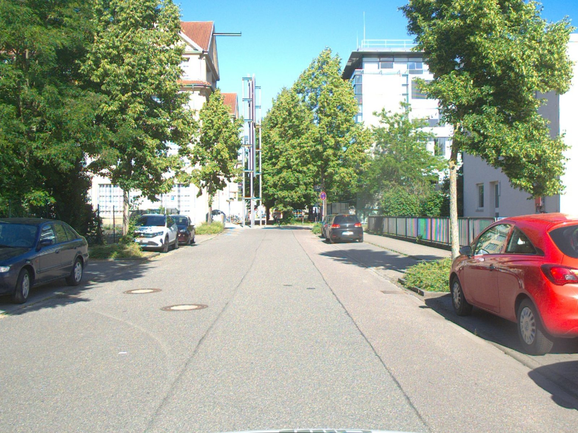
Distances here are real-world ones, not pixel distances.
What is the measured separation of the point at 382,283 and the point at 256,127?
62708 millimetres

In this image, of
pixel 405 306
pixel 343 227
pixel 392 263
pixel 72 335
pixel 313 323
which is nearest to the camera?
pixel 72 335

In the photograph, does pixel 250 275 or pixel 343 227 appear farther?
pixel 343 227

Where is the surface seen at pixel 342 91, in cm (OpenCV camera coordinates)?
(395, -883, 4312)

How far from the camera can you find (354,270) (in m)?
15.6

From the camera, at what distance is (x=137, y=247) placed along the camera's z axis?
20.7 m

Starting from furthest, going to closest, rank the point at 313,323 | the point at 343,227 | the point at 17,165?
1. the point at 343,227
2. the point at 17,165
3. the point at 313,323

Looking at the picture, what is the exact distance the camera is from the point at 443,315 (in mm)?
8997

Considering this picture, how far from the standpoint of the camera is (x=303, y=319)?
27.6 ft

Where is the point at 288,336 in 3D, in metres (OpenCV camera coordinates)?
(-0.01, 1.43, 7.31)

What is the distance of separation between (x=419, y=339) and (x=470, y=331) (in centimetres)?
100

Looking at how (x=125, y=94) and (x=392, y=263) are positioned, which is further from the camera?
(x=125, y=94)

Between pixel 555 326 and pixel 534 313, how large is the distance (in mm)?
397

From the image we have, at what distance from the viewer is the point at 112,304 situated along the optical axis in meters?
10.1

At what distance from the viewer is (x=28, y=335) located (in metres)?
7.63

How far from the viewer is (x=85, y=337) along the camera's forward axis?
7.38 meters

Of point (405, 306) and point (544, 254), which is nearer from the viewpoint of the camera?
point (544, 254)

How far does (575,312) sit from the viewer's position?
19.4 feet

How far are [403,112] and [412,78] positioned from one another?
54.6 meters

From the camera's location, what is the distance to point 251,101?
6316 cm

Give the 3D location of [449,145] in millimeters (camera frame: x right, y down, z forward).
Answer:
(3304, -1390, 11939)

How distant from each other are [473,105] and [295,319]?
652 centimetres

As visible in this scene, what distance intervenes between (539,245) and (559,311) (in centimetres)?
87
